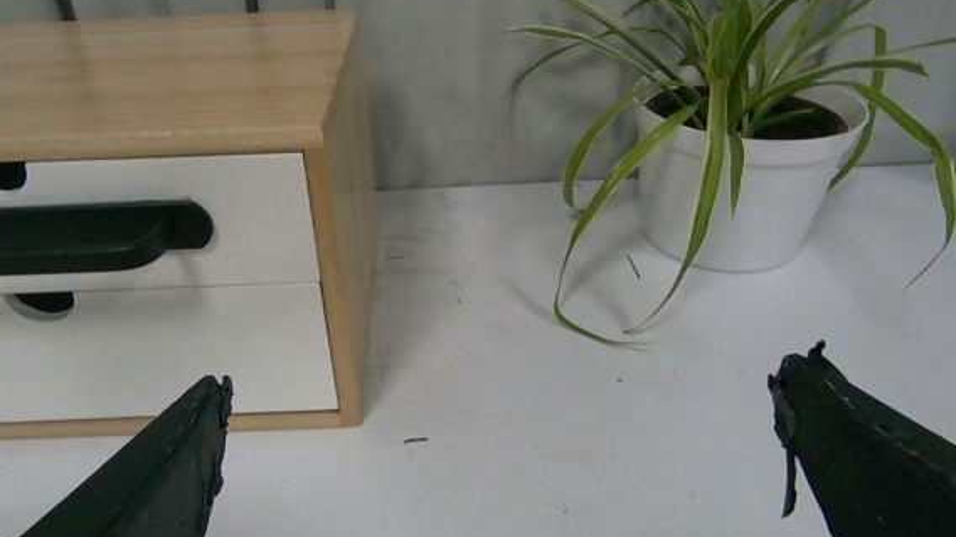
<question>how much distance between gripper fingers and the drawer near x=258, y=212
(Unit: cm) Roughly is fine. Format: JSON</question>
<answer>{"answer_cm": 27}</answer>
